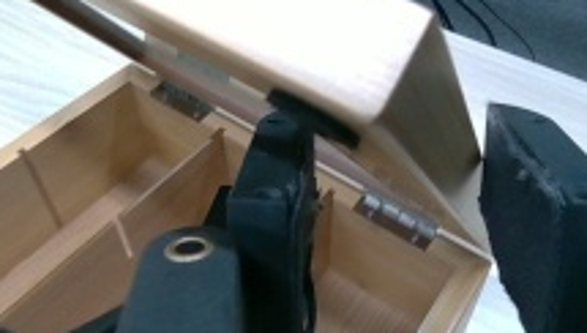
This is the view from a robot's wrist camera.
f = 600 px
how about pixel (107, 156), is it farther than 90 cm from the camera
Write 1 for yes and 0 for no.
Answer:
0
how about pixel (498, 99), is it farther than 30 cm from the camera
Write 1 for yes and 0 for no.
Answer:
1
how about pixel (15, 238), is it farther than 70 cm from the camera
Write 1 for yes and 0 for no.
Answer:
0
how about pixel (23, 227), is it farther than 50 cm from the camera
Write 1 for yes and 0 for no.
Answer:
0
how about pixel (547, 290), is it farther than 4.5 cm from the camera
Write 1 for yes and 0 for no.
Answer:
1
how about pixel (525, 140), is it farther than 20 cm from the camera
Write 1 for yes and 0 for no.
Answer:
0
